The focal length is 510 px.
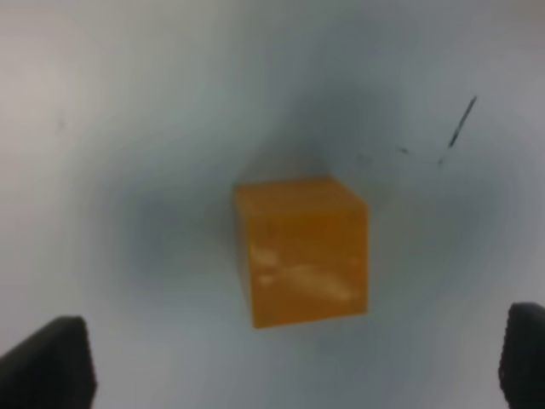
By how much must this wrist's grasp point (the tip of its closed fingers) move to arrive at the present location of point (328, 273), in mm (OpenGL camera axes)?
(14, 10, -46)

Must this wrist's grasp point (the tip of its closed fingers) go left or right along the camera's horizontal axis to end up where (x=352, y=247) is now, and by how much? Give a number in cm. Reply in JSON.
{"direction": "right", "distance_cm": 2.2}

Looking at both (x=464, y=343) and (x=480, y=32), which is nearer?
(x=480, y=32)

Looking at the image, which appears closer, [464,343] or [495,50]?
[495,50]

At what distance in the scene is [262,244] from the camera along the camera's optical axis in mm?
159

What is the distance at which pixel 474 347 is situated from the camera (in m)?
0.233

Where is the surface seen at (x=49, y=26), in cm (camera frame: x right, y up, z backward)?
(-7.1, 5.8, -16.8)

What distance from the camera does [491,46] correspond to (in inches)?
7.82

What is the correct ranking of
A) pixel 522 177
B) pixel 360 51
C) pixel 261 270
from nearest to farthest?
pixel 261 270, pixel 360 51, pixel 522 177

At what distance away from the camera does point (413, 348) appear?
22.6 centimetres

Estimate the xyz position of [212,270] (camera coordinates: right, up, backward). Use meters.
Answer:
(-0.022, -0.024, -0.197)

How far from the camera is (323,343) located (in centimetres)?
21.6

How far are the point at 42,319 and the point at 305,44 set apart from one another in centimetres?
13.7

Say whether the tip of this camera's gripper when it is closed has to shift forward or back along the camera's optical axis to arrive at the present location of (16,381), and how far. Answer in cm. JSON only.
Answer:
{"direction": "back", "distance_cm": 3.0}

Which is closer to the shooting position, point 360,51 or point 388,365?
point 360,51

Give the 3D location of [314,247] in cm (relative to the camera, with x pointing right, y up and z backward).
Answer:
(1.4, -1.3, -16.2)

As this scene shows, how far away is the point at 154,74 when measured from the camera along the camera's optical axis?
0.177 meters

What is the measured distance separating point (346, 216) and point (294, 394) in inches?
3.80

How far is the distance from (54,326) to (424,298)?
0.519ft

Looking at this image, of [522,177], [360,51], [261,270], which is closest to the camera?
[261,270]

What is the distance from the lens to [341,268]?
6.53 inches

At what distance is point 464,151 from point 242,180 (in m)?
0.091

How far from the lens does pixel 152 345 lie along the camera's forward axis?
200 mm

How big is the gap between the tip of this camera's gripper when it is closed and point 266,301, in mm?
45

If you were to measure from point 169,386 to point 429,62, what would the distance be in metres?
0.161

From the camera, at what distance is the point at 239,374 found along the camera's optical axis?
0.211 meters

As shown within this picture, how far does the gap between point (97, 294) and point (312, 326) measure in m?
0.086
